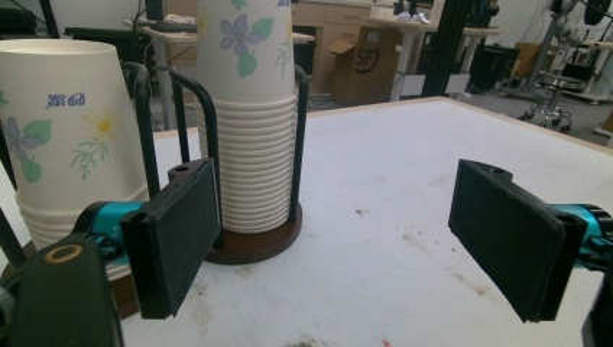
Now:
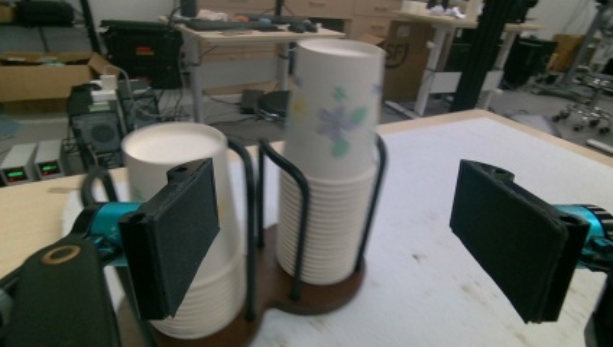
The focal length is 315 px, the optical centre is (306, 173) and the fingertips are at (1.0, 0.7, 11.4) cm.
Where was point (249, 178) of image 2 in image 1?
[139, 93]
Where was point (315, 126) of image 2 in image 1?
[219, 41]
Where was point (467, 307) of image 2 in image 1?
[407, 252]
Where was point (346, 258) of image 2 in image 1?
[273, 202]
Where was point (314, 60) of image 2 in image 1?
out of view
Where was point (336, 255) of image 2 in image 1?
[260, 197]
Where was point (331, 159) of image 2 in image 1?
[238, 77]
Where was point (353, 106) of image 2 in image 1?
[255, 15]
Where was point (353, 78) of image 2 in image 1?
out of view
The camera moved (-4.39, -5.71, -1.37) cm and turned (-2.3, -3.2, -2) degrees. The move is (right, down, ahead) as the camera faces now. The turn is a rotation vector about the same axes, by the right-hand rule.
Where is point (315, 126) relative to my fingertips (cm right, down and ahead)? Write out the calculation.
Match in image 1: (219, 41)
Lens distortion: small
Corrected for the turn = (219, 41) rotated by (2.3, 3.2, 2) degrees = (241, 25)
Parallax in y = 25 − 126 = -101 px
Pixels from centre = 25 − 173 = -148 px
Depth = (focal length × move down − pixels from centre × move ahead) / parallax = (315 × (-5.71) − (-148) × (-1.37)) / (-101) = (-1798.65 − 202.76) / (-101) = -2001.41 / (-101) = 19.8 cm
Right of the camera = (x − centre x) × depth / focal length = (315 − 306) × 19.8 / 315 = 0.6 cm
Down from the camera = (y − centre y) × depth / focal length = (126 − 173) × 19.8 / 315 = -3.0 cm
Offset = (right, down, depth) − fingertips = (0.6, -3.0, 19.8) − (1.0, 0.7, 11.4) = (-0.4, -3.7, 8.4) cm
Between the fingers? no
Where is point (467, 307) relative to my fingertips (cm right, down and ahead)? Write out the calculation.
Match in image 1: (407, 252)
Lens distortion: small
Corrected for the turn = (407, 252) rotated by (2.3, 3.2, 2) degrees = (423, 244)
Parallax in y = 244 − 307 = -63 px
Pixels from centre = 244 − 173 = 71 px
Depth = (focal length × move down − pixels from centre × move ahead) / parallax = (315 × (-5.71) − 71 × (-1.37)) / (-63) = (-1798.65 − (-97.27)) / (-63) = -1701.38 / (-63) = 27.0 cm
Right of the camera ≈ 13.9 cm
Down from the camera ≈ 11.6 cm
Offset = (right, down, depth) − fingertips = (13.9, 11.6, 27.0) − (1.0, 0.7, 11.4) = (12.9, 10.9, 15.6) cm
Between the fingers? no
